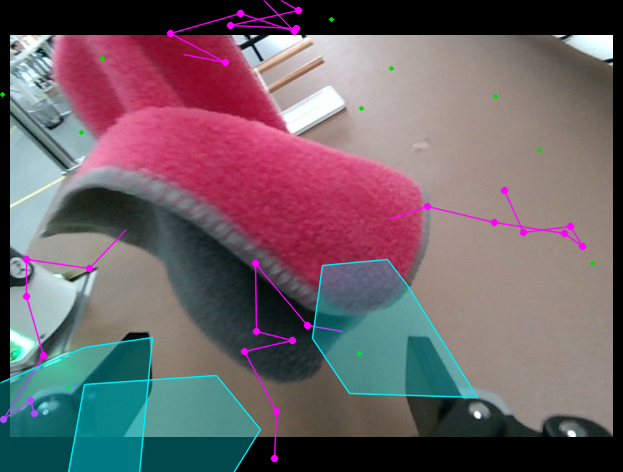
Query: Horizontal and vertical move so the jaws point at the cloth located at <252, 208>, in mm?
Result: 6 to the left, 58 up
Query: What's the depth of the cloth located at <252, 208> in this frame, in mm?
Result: 119
